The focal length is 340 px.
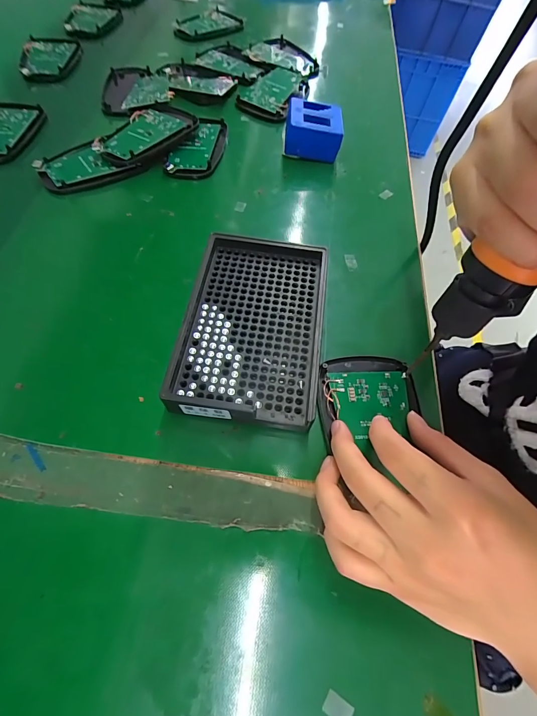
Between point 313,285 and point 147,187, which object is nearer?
point 313,285

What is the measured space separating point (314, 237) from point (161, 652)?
0.950ft

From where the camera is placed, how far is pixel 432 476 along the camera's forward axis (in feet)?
0.495

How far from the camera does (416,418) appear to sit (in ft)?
0.677

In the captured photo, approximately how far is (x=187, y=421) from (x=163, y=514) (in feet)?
0.175

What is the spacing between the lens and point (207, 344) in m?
0.224

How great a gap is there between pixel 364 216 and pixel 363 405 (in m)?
0.189

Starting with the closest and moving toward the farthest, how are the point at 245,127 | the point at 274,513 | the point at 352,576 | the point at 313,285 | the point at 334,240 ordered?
the point at 352,576 < the point at 274,513 < the point at 313,285 < the point at 334,240 < the point at 245,127

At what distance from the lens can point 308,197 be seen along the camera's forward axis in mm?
316

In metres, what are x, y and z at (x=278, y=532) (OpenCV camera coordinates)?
(0.005, 0.094, 0.184)

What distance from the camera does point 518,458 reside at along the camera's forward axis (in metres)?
0.241

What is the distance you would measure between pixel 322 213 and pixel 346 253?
0.051 m

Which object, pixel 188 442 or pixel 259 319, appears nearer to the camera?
pixel 188 442

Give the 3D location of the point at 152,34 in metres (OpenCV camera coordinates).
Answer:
(-0.162, -0.452, 0.477)

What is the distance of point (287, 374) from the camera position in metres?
0.216

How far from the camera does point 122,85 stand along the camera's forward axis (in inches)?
16.13

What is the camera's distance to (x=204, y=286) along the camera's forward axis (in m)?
0.245

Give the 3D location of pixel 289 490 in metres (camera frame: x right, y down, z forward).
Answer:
(0.012, 0.076, 0.196)

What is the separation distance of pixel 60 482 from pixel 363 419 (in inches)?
7.08

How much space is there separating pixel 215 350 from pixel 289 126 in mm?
246

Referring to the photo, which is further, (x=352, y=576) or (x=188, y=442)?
(x=188, y=442)

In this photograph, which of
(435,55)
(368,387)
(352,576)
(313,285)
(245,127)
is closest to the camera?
(352,576)

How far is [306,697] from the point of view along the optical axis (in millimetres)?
152
